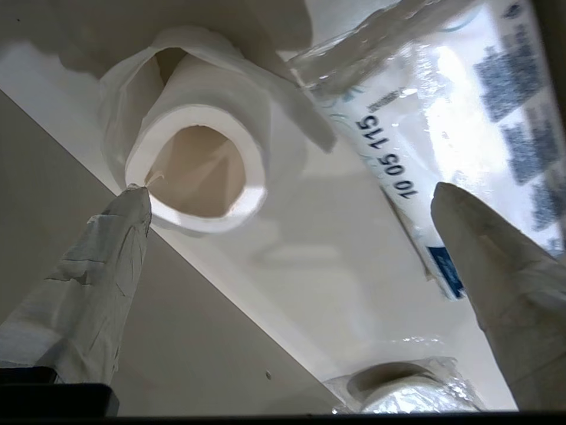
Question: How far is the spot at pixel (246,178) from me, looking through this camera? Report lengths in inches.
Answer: Roughly 6.0 inches.

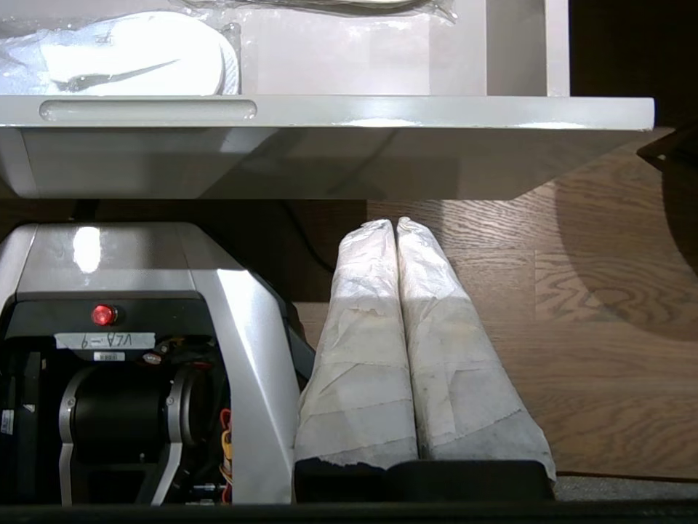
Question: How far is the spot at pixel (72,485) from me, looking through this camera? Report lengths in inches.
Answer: Roughly 24.2 inches.

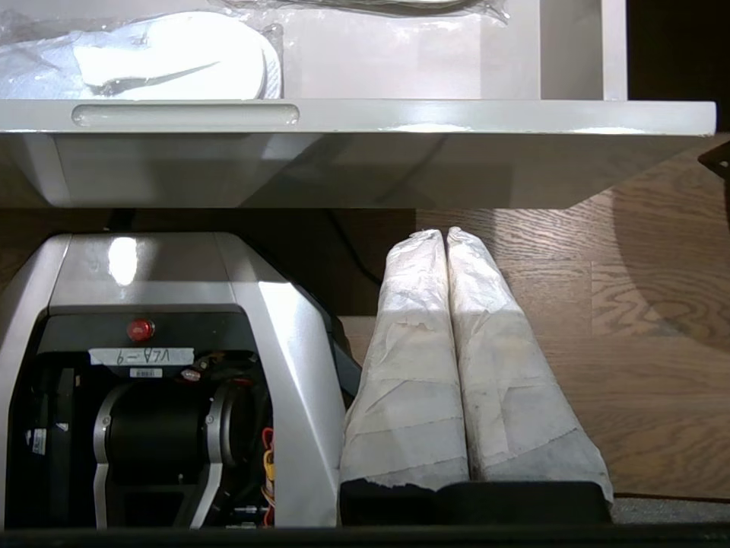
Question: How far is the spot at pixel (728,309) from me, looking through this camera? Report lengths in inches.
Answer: Roughly 30.8 inches.

